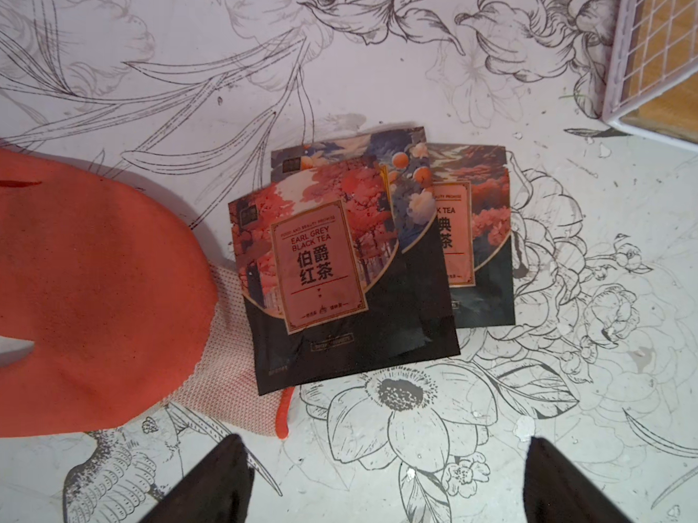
- fingertips to the orange rubber glove at x=54, y=286 along approach axis: 0.07 m.
- end effector lateral offset to the orange rubber glove at x=54, y=286: Left by 0.15 m.
